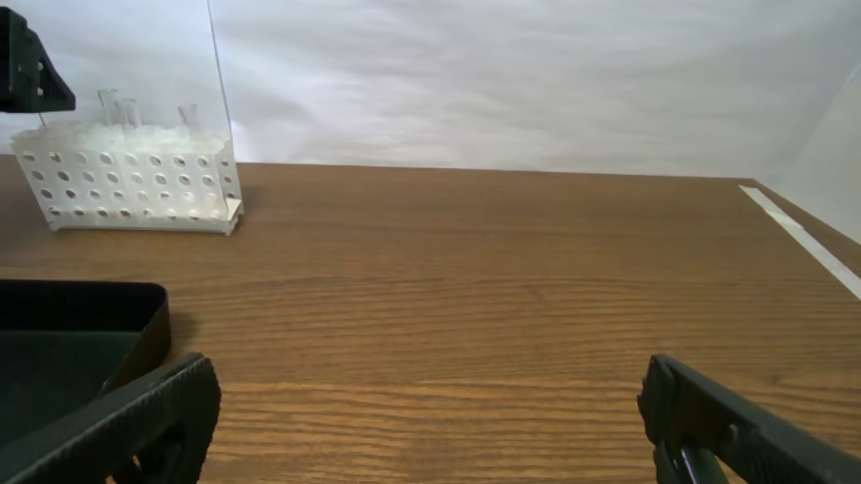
measured depth of the translucent white rack at [109, 183]: 41.0 centimeters
the translucent white rack at [109, 183] horizontal side vs hand: Left
